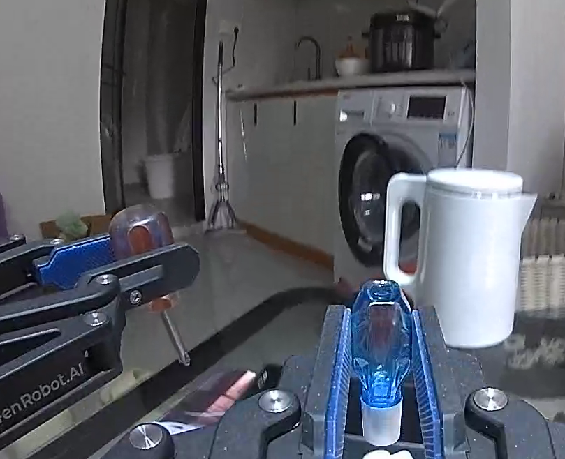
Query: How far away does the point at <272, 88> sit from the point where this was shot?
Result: 87.1 inches.
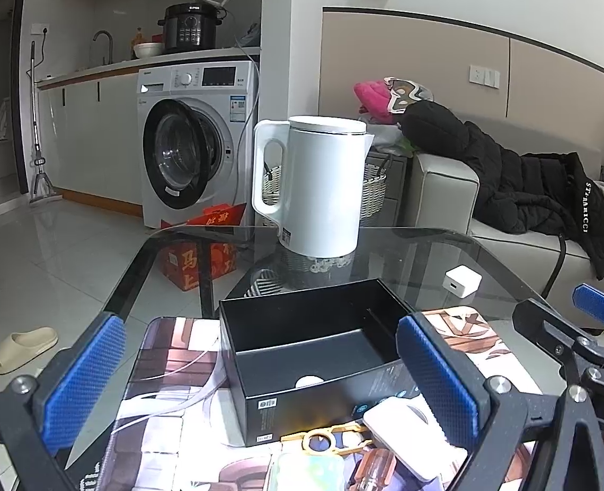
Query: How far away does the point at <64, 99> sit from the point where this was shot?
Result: 60.5 inches.
